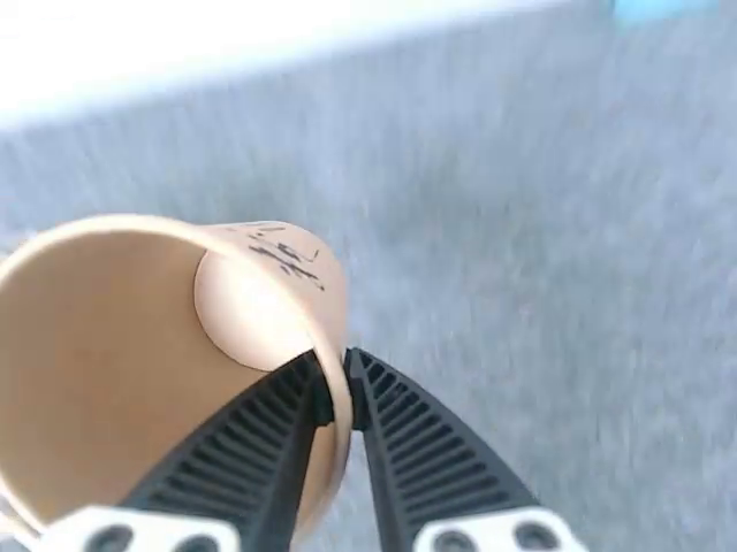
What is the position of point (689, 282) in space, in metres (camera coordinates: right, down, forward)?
(0.197, 0.007, 0.319)

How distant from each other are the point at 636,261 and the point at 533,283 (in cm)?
6.4

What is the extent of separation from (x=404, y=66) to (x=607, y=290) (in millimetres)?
205

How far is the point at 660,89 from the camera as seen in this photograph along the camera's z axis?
35.0cm

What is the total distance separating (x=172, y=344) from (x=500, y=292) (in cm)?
20.8

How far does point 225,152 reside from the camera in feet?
1.219

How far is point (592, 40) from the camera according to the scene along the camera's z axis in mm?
364

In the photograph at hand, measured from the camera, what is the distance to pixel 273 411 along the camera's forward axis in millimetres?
106

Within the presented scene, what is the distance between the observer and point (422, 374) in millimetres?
321

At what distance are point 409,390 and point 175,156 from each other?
1.046 ft

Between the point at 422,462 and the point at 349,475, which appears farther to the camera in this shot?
the point at 349,475

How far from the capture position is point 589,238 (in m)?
0.331

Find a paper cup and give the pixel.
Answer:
(128,358)

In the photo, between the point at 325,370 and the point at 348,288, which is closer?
the point at 325,370

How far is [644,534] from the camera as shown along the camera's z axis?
0.945 feet

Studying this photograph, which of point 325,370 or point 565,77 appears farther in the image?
point 565,77

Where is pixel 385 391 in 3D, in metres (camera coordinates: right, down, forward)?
(0.005, 0.027, 0.116)

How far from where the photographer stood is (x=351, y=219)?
0.349m
